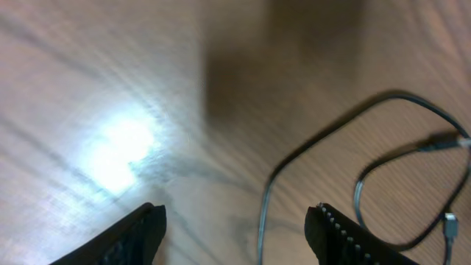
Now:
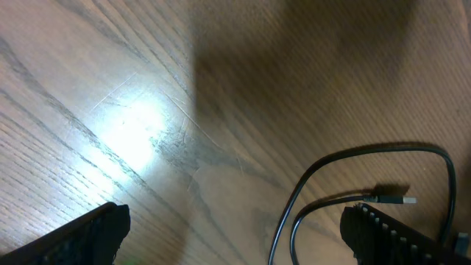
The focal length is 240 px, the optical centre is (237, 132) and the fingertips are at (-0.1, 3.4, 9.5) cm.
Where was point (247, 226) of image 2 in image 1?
[226, 234]
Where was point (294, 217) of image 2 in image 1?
[272, 221]
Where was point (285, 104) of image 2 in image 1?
[247, 110]
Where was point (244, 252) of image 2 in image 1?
[226, 261]
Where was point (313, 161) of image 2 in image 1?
[279, 160]
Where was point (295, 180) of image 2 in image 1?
[264, 182]
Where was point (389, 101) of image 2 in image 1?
[351, 97]
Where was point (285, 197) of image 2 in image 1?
[259, 201]
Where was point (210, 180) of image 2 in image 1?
[183, 192]
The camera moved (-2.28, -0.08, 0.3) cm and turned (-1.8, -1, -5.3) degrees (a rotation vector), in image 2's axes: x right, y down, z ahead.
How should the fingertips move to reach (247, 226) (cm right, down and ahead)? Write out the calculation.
Same point in image 1: (226, 234)
Lens distortion: small
Corrected for the turn = (226, 234) rotated by (1.8, 1, 5.3) degrees = (221, 224)
Disparity in x = 221 - 247 = -26 px
Pixels from centre = 221 - 237 = -16 px
Depth = (focal length * move right - pixels from centre * move ahead) / disparity = (240 * (-2.28) - (-16) * 0.3) / (-26) = (-547.2 - (-4.8)) / (-26) = -542.4 / (-26) = 20.9 cm
Right of the camera = (x - centre x) * depth / focal length = (247 - 237) * 20.9 / 240 = 0.9 cm
Down from the camera = (y - centre y) * depth / focal length = (226 - 132) * 20.9 / 240 = 8.2 cm
Offset = (right, down, depth) - fingertips = (0.9, 8.2, 20.9) - (-0.1, 3.4, 9.5) = (1.0, 4.8, 11.4) cm
Between the fingers? no
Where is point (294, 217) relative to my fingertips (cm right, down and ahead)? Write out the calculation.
Same point in image 1: (272, 221)
Lens distortion: small
Corrected for the turn = (272, 221) rotated by (1.8, 1, 5.3) degrees = (268, 216)
Disparity in x = 268 - 294 = -26 px
Pixels from centre = 268 - 237 = 31 px
Depth = (focal length * move right - pixels from centre * move ahead) / disparity = (240 * (-2.28) - 31 * 0.3) / (-26) = (-547.2 - 9.3) / (-26) = -556.5 / (-26) = 21.4 cm
Right of the camera = (x - centre x) * depth / focal length = (294 - 237) * 21.4 / 240 = 5.1 cm
Down from the camera = (y - centre y) * depth / focal length = (217 - 132) * 21.4 / 240 = 7.6 cm
Offset = (right, down, depth) - fingertips = (5.1, 7.6, 21.4) - (-0.1, 3.4, 9.5) = (5.2, 4.2, 11.9) cm
Between the fingers? no
